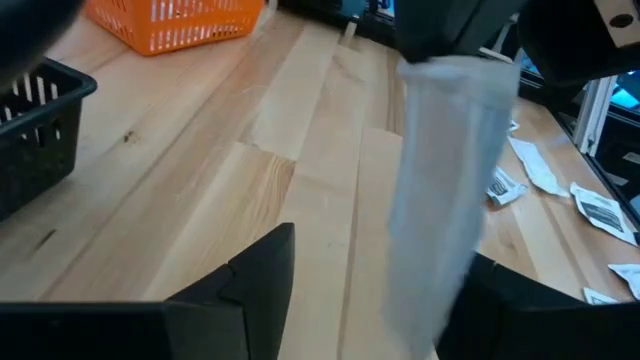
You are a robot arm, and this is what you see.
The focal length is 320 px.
1. is the surface at (205, 239) further away than 32 cm from cam
[A] Yes [B] No
[B]
2. Determine whether the surface at (339, 244) is positioned at a distance of less than 29 cm from the camera.
[A] No [B] Yes
[B]
3. How far away from the viewer does the surface at (194, 72) sit?
[A] 13 cm [B] 27 cm
[B]
